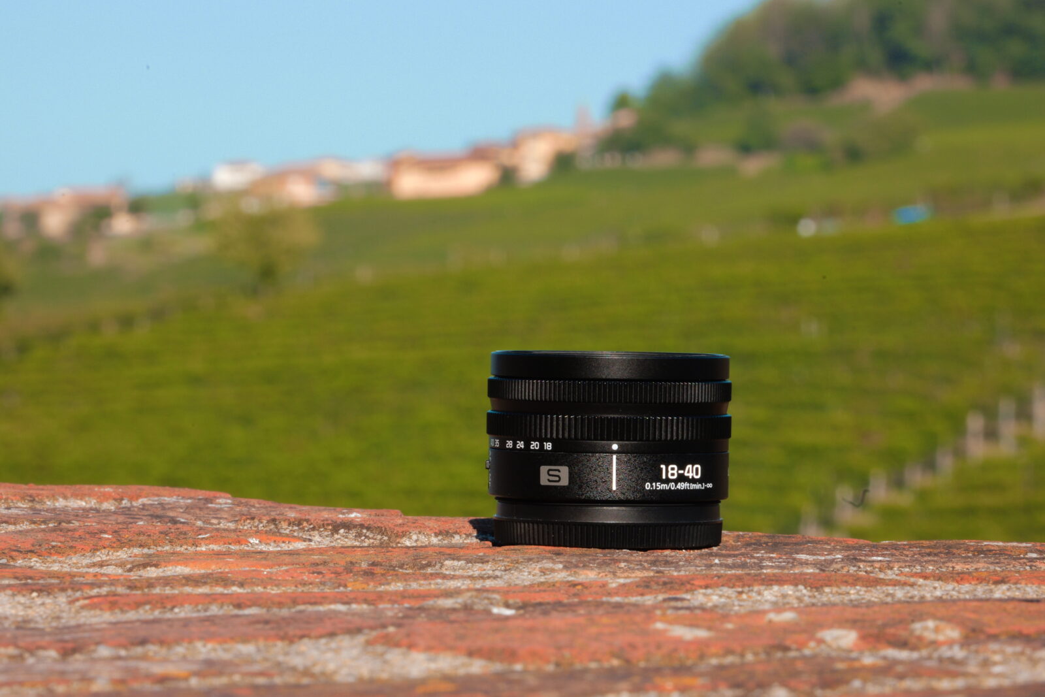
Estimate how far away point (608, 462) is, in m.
1.58
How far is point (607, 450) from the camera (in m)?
1.58
